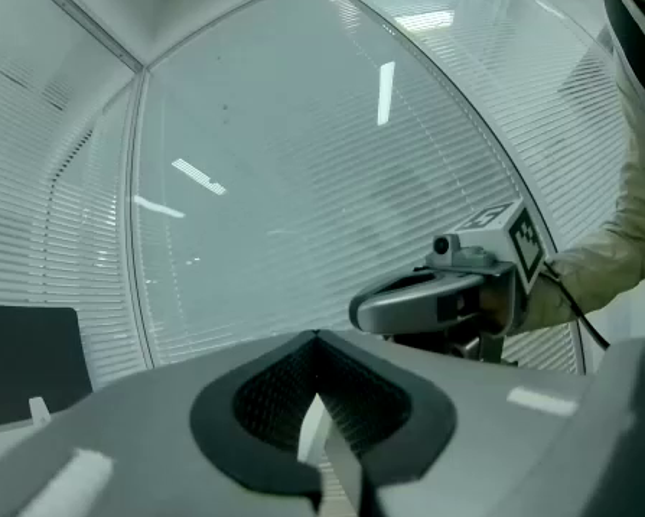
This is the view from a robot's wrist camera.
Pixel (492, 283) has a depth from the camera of 14 cm.
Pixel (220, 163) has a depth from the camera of 54 cm.
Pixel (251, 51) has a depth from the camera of 56 cm.
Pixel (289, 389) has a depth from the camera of 9 cm.
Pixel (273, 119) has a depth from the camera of 51 cm.
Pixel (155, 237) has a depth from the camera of 59 cm.
